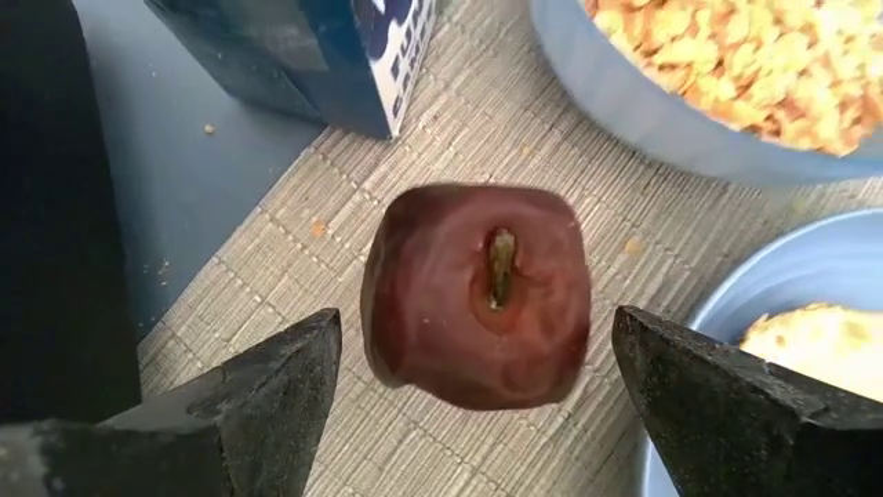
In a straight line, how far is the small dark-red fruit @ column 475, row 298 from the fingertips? About 9 mm from the small dark-red fruit @ column 475, row 298.
